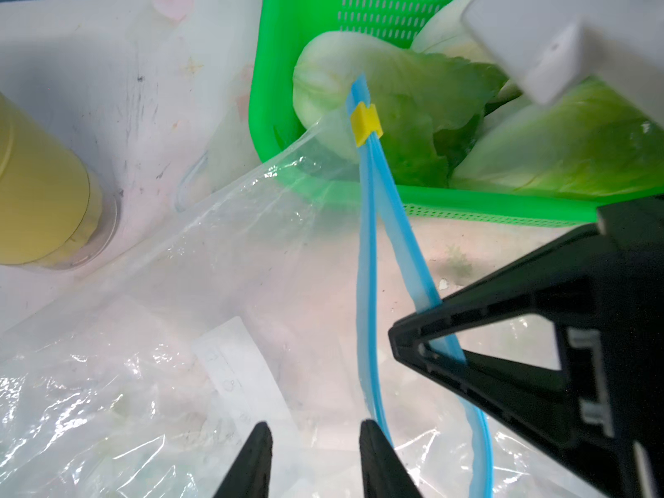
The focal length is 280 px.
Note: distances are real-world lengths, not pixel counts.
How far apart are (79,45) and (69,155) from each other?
0.196m

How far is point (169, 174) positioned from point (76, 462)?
263mm

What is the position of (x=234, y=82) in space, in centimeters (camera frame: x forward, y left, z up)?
(32.8, 11.4, 17.9)

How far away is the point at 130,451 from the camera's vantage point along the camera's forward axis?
0.224m

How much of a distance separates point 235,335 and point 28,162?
7.50 inches

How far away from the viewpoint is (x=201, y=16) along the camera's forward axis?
0.346 meters

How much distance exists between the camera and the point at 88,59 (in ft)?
1.039

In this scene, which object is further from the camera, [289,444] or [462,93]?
[289,444]

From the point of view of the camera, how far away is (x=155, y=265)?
10.48 inches

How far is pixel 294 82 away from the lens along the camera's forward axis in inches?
10.59

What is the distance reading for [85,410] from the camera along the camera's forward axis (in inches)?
8.99

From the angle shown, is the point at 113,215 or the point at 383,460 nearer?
the point at 383,460

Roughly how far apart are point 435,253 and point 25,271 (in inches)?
16.14

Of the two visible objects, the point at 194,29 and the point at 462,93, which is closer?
the point at 462,93

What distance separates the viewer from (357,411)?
0.252 m

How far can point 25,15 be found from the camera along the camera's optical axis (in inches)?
12.72

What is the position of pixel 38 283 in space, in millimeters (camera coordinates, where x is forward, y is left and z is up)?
(251, 284, -30)

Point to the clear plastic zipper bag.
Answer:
(184, 302)
